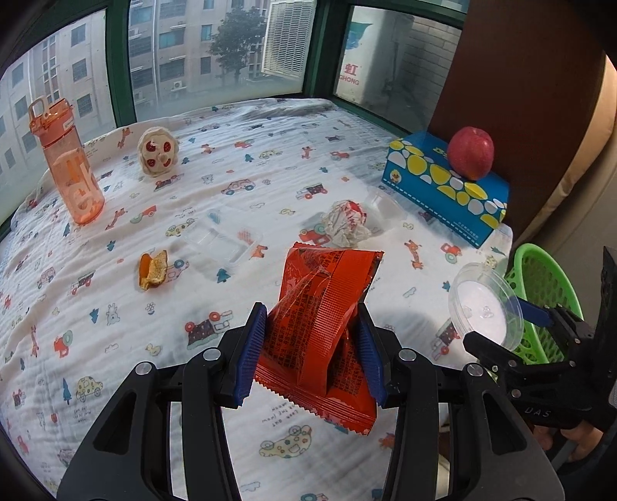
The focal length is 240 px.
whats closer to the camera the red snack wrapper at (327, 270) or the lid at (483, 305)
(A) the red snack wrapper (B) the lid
(A) the red snack wrapper
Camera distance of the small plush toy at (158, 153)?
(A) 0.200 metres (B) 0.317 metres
(B) 0.317 metres
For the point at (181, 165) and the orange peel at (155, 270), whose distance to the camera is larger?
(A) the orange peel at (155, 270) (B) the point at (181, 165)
(B) the point at (181, 165)
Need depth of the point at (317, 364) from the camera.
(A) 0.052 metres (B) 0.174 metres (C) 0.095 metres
(C) 0.095 metres
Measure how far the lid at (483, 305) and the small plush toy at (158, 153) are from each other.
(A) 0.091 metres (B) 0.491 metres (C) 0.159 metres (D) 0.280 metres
(B) 0.491 metres
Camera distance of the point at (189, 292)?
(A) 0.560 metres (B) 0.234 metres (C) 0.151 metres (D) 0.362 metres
(B) 0.234 metres
